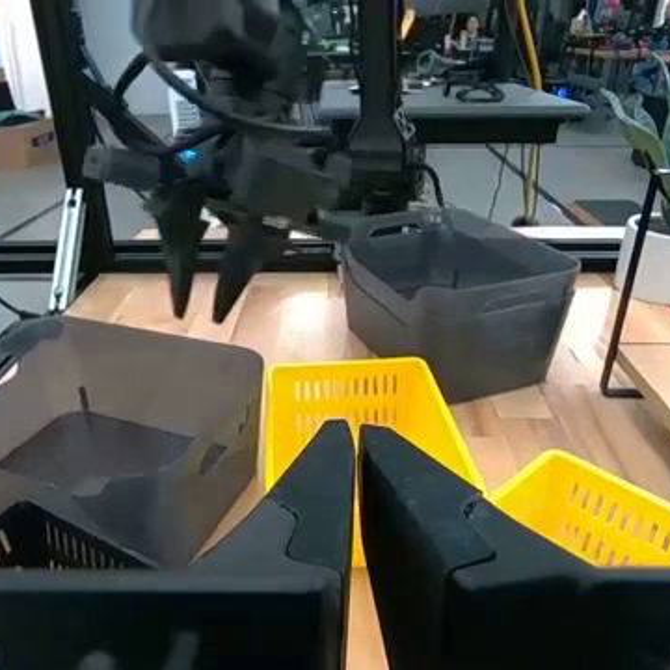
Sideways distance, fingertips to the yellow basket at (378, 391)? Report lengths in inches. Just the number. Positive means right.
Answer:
+1.6
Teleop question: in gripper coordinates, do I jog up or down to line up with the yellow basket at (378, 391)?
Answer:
down
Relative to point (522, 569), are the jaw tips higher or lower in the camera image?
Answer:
Higher.
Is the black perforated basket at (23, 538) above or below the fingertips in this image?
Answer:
Below.
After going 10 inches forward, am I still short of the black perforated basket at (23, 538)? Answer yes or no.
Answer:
No.
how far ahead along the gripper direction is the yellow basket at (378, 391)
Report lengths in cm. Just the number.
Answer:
29.2
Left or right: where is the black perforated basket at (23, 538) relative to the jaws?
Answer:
left
